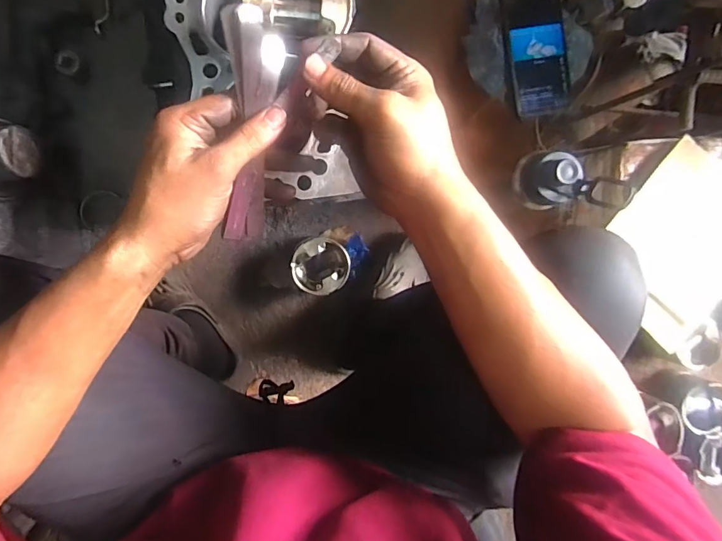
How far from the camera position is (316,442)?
0.517 m

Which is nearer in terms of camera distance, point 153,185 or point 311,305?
point 153,185

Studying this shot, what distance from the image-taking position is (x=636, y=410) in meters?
0.351

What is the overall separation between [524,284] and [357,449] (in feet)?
0.971

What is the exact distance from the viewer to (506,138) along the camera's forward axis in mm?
790

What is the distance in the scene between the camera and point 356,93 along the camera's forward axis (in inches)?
10.71

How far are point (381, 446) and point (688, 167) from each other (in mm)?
607

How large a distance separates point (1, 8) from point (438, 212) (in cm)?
68.3

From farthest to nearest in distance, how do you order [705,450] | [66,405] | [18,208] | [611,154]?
[705,450] > [611,154] > [18,208] > [66,405]

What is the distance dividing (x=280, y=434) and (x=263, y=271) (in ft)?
1.060

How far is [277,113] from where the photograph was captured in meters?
0.287

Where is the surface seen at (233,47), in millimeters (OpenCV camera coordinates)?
(-77, -134, 257)

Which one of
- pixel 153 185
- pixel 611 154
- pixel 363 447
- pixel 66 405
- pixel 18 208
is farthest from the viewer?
pixel 611 154

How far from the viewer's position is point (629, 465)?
0.309 meters

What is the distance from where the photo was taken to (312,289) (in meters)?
0.728

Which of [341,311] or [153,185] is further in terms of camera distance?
[341,311]

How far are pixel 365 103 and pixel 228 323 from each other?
0.570 m

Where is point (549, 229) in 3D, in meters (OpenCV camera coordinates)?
(0.166, -0.038, 0.420)

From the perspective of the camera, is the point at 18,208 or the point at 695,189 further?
the point at 695,189

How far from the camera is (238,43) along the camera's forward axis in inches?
10.03

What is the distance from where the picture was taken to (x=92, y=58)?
664mm

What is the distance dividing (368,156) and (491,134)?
0.570 m

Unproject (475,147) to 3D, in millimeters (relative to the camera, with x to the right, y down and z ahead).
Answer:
(199, -220, 811)
